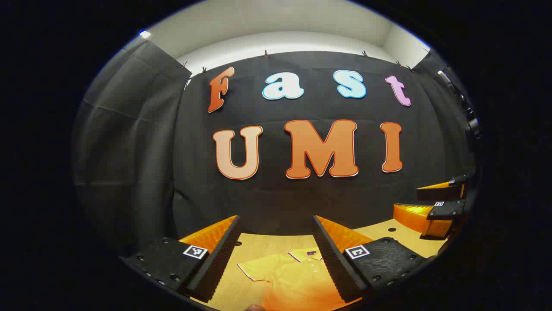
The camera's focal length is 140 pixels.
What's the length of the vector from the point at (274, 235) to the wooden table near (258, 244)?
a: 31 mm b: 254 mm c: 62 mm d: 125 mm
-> d: 125 mm
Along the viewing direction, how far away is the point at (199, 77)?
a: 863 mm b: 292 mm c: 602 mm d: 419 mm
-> a: 863 mm
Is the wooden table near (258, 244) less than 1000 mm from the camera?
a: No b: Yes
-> b: Yes
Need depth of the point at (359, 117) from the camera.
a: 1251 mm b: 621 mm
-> b: 621 mm
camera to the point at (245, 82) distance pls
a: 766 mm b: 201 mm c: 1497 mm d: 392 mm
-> a: 766 mm
